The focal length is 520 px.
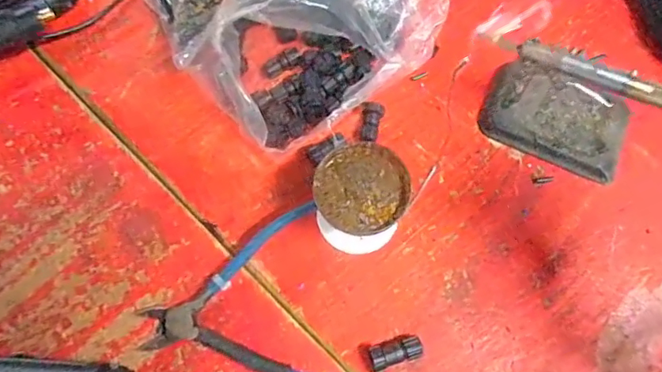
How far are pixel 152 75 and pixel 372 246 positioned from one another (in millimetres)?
252

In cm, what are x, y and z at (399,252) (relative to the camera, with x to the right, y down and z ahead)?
(5.6, 5.1, 41.5)

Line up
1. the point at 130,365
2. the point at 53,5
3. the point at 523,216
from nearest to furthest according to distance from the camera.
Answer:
the point at 130,365
the point at 523,216
the point at 53,5

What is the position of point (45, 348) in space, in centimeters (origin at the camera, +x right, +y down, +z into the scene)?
(-19.7, 11.2, 38.9)

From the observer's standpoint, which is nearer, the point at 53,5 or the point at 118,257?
the point at 118,257

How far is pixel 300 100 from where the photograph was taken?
0.437 m

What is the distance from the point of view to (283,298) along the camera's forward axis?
40.4 cm

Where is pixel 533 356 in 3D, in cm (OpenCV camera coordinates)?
(15.0, 12.4, 38.7)

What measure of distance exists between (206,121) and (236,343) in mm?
190

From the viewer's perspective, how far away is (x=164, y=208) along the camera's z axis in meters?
0.421

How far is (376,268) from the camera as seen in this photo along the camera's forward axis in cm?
41.1

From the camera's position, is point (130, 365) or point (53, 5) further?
point (53, 5)

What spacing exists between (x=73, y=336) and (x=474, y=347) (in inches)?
11.29

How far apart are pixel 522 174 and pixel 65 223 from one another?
0.367 m

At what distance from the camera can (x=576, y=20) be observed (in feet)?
1.602

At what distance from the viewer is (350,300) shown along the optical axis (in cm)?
40.4

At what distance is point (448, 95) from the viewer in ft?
1.516

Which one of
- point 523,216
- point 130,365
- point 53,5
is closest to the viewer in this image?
point 130,365

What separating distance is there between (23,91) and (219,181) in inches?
7.35

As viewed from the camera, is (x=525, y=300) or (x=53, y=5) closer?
(x=525, y=300)

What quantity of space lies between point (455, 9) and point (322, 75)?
0.156 m

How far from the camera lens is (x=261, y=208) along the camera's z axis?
43.4 cm

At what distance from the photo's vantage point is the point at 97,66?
0.479 meters
